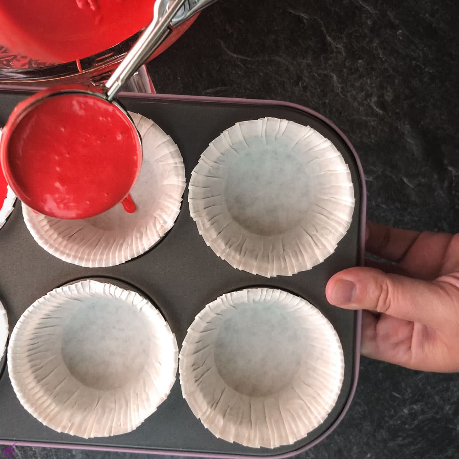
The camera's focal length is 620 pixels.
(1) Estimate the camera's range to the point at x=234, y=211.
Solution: It's 282 millimetres away.
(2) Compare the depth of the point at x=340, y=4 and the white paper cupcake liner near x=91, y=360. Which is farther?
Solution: That would be the point at x=340, y=4.
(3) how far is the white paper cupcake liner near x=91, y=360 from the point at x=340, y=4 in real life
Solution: They're about 242 millimetres apart.
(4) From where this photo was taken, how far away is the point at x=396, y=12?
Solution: The camera is 361 millimetres from the point at x=396, y=12.
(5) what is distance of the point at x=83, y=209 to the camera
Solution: It's 230 millimetres away.
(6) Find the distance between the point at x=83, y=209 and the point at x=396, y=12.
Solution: Roughly 234 millimetres.
